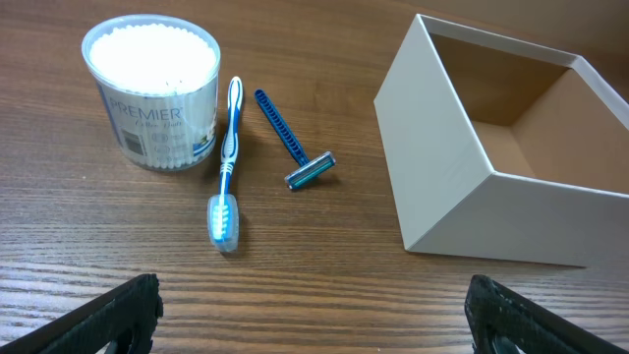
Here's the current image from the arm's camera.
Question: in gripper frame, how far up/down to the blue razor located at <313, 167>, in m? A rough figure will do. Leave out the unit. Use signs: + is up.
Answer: -0.04

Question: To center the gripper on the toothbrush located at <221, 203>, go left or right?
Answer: left

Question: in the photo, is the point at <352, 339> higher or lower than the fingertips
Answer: lower

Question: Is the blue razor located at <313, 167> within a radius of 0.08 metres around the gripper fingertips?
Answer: no

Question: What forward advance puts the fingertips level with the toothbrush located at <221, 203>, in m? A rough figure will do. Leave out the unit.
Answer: 0.11

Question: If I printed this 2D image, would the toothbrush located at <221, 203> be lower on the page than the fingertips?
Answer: no

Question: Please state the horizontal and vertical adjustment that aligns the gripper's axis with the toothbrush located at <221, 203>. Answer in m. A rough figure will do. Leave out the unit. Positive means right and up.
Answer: (-0.06, -0.04)

